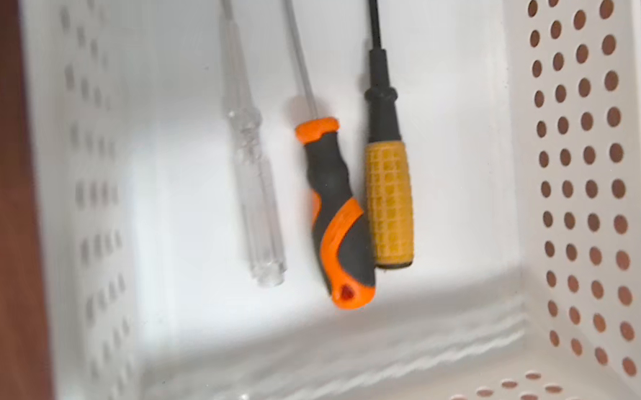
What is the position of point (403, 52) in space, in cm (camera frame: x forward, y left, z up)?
(24.0, -4.3, 7.0)

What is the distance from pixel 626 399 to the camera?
0.648 feet

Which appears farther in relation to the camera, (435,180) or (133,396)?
(435,180)

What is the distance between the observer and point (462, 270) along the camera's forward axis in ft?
0.820

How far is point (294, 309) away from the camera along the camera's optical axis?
0.234 m

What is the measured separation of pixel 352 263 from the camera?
217mm

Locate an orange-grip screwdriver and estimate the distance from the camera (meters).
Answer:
[337, 222], 0.219 meters

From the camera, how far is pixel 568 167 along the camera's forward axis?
220 mm

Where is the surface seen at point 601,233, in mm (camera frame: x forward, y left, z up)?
(205, -130, -15)

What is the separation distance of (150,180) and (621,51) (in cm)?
20.6

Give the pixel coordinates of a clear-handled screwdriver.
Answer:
[250, 177]

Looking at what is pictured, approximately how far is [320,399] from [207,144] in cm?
12.1

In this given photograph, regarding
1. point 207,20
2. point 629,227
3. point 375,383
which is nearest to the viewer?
point 629,227

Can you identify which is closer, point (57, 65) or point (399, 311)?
point (57, 65)

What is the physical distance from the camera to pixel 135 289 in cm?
21.6

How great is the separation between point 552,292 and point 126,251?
19.7 centimetres

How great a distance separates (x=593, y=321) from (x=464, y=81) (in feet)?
0.429

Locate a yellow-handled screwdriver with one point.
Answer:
(388, 191)

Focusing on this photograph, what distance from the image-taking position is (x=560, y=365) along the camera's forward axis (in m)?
0.234

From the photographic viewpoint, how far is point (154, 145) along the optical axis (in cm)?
22.0
